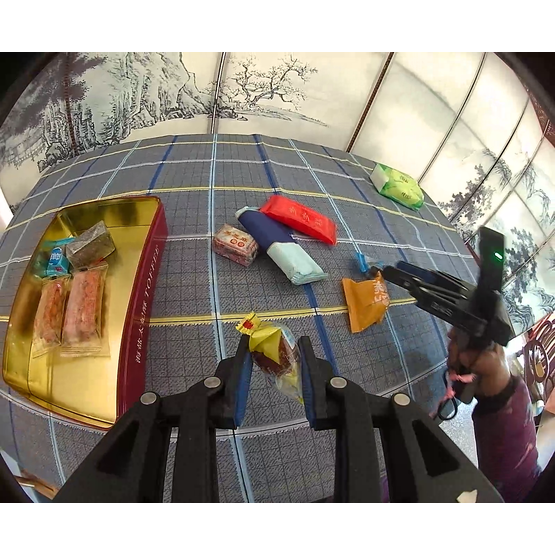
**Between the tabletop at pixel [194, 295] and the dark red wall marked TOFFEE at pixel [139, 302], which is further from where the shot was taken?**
tabletop

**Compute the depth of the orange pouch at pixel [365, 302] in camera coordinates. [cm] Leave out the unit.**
22.1

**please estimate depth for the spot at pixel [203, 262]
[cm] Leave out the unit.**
22.8

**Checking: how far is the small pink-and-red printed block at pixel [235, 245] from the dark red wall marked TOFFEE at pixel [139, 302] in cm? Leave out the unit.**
11.3

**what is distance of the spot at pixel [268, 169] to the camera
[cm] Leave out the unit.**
36.5

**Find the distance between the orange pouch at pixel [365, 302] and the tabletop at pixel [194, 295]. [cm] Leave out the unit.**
18.1

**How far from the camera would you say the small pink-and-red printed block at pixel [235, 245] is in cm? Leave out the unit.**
21.9

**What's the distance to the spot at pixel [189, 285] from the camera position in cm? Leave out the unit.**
21.0

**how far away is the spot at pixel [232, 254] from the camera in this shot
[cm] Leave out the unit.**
22.6

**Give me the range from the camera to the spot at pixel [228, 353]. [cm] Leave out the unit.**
18.4

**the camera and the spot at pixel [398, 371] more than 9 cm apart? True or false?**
True.

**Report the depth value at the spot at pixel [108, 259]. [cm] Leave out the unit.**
19.9

